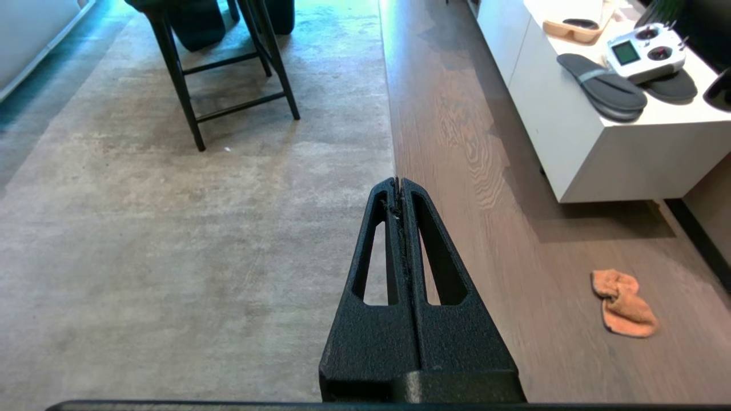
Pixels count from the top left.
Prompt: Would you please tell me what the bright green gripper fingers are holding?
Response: The fingers are black, and they're holding nothing.

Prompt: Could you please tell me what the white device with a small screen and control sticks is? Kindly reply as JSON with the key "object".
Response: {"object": "remote control transmitter"}

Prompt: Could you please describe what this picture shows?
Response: A black gripper points out over an indoor floor that is part grey and part wood-look, with a black-legged stool or chair at the upper left and a low white cabinet holding various items at the upper right.

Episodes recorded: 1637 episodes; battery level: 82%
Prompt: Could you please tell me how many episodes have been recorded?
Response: 1637 episodes have been recorded.

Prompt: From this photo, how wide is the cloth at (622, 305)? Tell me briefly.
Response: I'd say 0.106 meters.

